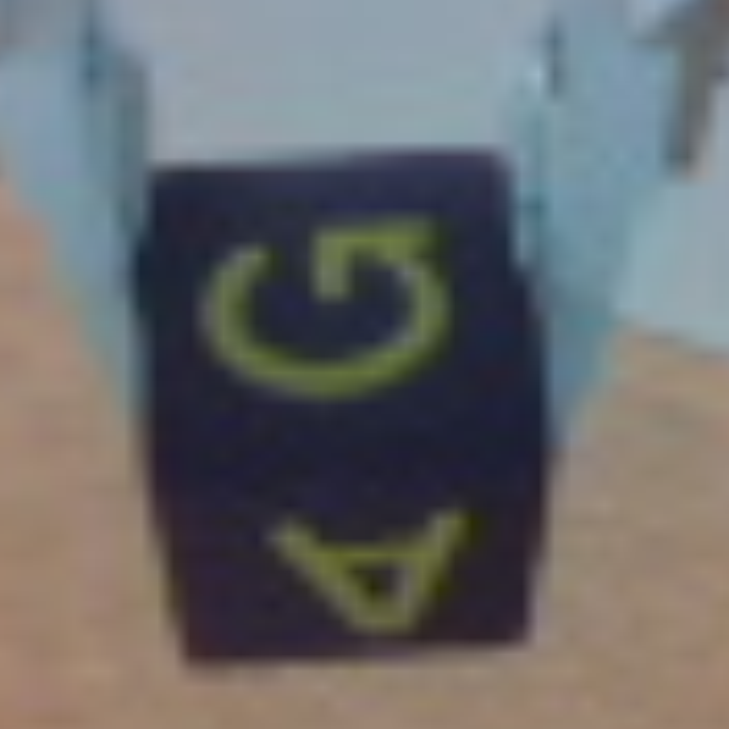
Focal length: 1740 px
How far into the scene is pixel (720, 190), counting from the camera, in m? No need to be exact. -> 0.54 meters.
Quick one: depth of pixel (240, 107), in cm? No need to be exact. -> 60 centimeters.
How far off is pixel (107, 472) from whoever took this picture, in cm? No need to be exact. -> 50 centimeters.
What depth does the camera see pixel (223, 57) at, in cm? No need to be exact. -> 62 centimeters.
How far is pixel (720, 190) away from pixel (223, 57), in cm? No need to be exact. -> 19 centimeters.
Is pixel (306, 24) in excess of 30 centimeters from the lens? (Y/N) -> Y.
